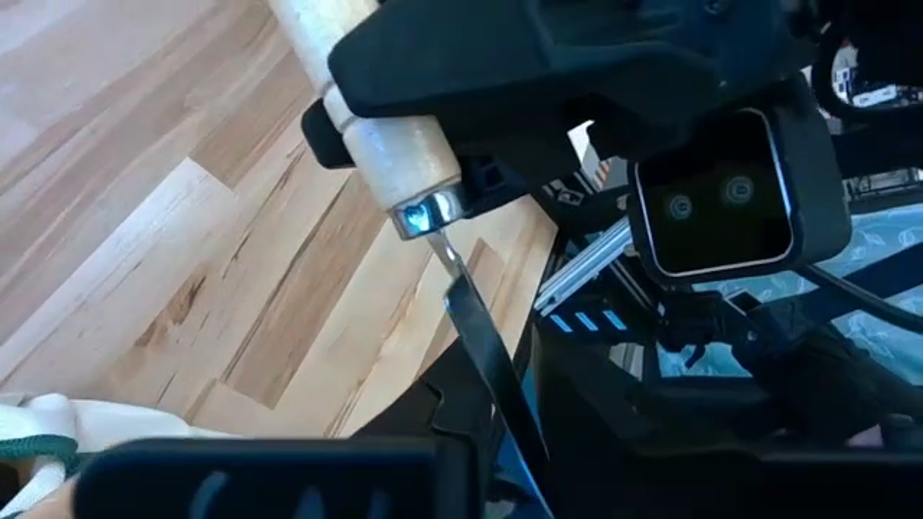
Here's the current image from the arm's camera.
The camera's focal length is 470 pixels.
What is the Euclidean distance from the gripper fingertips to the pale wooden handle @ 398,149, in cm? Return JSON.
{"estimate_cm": 5.3}
